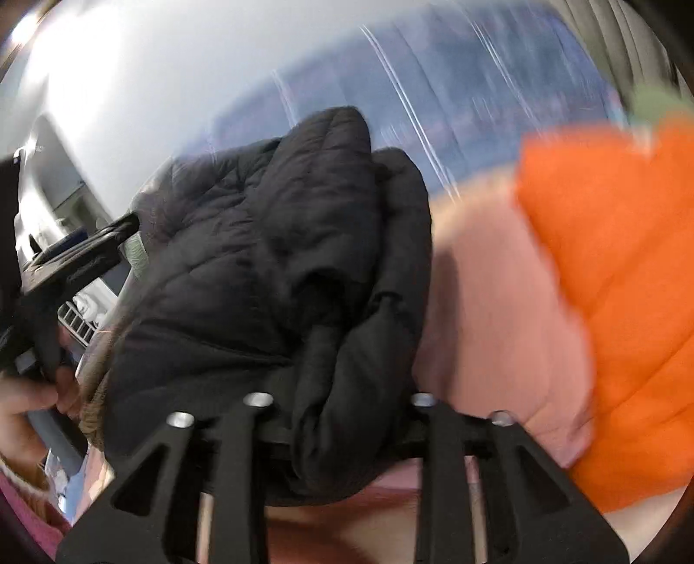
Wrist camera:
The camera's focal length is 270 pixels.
When the spot at column 426, row 172 and the spot at column 537, row 198 are compared by distance to the camera, the closer is the spot at column 537, row 198.
The spot at column 495, row 100 appears at a camera distance of 0.487 m.
The segment joining the spot at column 426, row 172 and the spot at column 489, row 134 has a length of 0.204 m.
From where the picture was taken, the spot at column 489, row 134 is about 0.506 m away.
From the look of it, the spot at column 287, row 433 is 0.072 m from the camera.
Looking at the spot at column 233, row 85 and the spot at column 396, row 226, the one further back is the spot at column 233, row 85.
